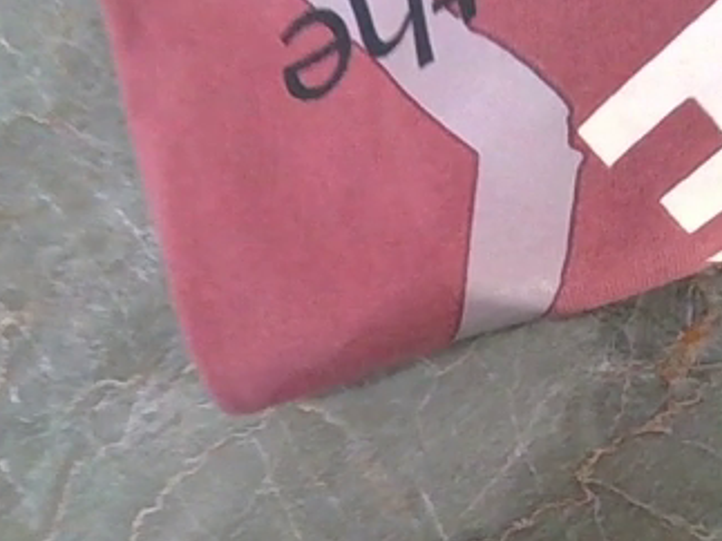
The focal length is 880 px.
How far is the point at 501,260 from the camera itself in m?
0.117

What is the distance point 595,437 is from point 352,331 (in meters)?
0.042

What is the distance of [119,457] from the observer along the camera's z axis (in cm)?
16.3

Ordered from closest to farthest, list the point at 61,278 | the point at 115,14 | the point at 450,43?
1. the point at 450,43
2. the point at 115,14
3. the point at 61,278

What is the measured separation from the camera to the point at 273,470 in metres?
0.152

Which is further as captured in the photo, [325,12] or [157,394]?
[157,394]

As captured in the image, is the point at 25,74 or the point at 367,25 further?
the point at 25,74

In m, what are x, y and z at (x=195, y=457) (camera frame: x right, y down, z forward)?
(-0.030, 0.034, 0.157)

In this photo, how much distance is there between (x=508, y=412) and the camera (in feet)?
0.453

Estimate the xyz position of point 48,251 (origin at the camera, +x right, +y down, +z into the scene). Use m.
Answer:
(-0.059, -0.003, 0.171)

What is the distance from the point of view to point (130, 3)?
5.69 inches

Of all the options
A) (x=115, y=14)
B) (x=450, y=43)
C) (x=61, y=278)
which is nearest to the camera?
(x=450, y=43)

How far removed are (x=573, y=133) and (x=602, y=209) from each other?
1.0 centimetres

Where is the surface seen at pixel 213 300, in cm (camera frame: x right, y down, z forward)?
(-2.1, 0.5, 13.0)

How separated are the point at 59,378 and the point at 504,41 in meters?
0.105

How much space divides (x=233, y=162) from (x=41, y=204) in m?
0.053

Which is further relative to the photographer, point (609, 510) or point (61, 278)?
point (61, 278)

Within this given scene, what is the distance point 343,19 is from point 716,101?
54 mm

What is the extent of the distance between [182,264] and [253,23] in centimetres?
3.8

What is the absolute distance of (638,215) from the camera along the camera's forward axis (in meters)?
0.110

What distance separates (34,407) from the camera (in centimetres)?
17.0

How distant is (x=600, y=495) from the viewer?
0.434ft

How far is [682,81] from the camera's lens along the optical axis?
4.12 inches
